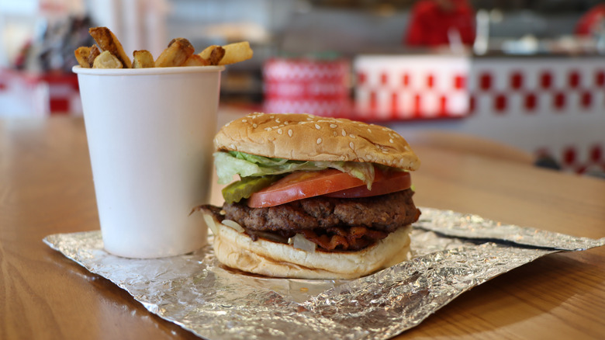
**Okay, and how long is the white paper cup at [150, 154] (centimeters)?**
Maybe 9.9 cm.

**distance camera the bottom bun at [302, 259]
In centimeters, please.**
Depth: 43.8 cm.

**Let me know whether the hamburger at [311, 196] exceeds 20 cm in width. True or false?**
False

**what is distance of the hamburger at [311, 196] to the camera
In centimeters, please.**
It's roughly 43.9 cm from the lens.

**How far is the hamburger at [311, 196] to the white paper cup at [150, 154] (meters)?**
Straight line: 0.087 m.

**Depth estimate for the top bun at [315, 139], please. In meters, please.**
That's 0.428 m.

